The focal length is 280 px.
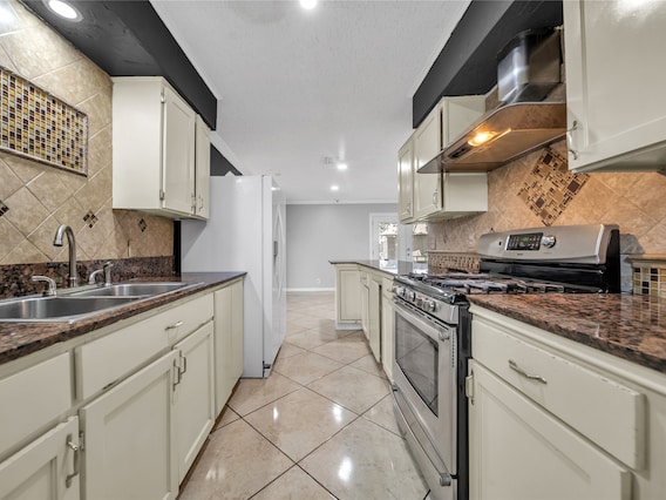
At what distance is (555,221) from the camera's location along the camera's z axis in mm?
1490

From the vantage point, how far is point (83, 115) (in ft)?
4.72

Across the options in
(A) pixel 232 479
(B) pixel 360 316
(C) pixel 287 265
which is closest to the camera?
(A) pixel 232 479

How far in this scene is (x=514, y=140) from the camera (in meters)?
1.49

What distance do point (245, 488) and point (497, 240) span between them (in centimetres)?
187

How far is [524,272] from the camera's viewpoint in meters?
1.51

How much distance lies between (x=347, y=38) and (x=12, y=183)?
1878mm

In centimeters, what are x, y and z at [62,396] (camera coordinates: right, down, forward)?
(-63, 34, 61)

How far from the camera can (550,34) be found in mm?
1344

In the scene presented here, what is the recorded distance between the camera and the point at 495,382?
0.92 meters

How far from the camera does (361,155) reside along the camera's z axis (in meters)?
3.88

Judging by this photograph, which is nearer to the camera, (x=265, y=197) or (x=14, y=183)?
(x=14, y=183)

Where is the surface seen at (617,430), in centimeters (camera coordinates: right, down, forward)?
(54, 35, 56)

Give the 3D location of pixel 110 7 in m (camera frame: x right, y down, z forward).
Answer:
(-1.01, -1.09, 1.19)

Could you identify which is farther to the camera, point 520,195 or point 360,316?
point 360,316

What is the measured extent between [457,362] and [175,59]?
2305 millimetres

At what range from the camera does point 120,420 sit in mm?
803

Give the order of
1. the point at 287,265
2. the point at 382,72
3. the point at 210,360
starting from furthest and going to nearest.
the point at 287,265 > the point at 382,72 > the point at 210,360

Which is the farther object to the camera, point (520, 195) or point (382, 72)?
point (382, 72)

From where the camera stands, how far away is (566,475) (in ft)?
2.19

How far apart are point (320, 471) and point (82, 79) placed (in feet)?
7.91

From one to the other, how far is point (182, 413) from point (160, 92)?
5.99 feet

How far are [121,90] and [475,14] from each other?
2094 mm
